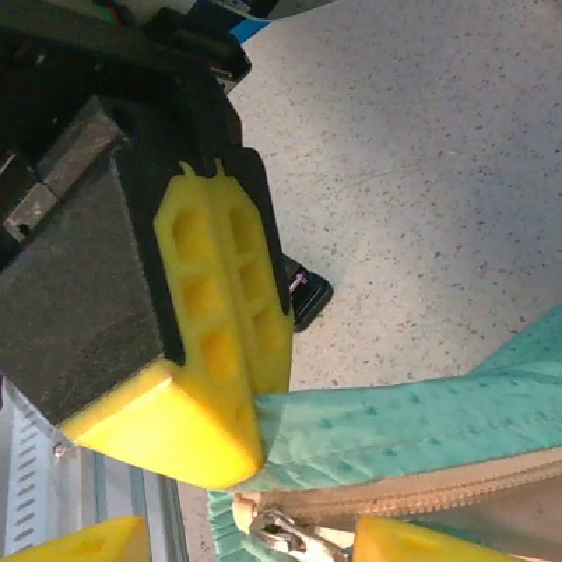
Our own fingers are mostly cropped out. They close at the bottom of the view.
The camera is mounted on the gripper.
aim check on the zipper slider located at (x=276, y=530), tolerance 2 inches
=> yes
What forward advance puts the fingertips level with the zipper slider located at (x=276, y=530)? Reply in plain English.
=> The forward offset of the zipper slider located at (x=276, y=530) from the gripper's fingertips along the gripper's axis is 0.020 meters.
